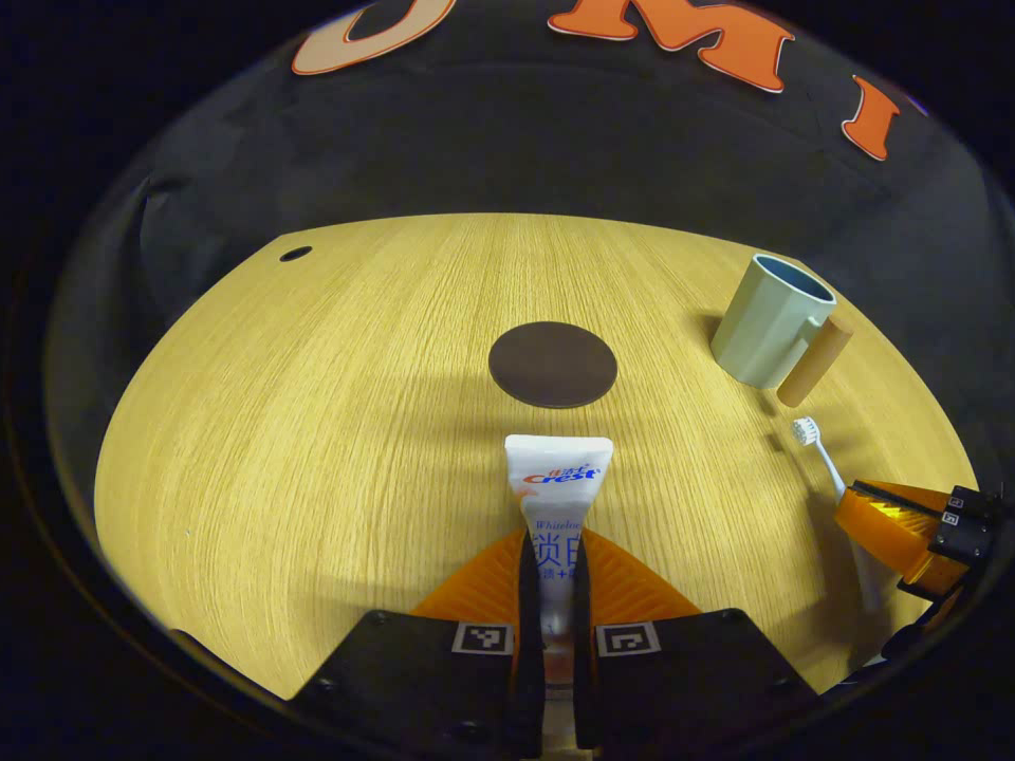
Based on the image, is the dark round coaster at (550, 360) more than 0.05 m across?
Yes.

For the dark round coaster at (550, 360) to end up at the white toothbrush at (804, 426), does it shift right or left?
Right.

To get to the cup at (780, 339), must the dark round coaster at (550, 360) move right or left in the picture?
Right.

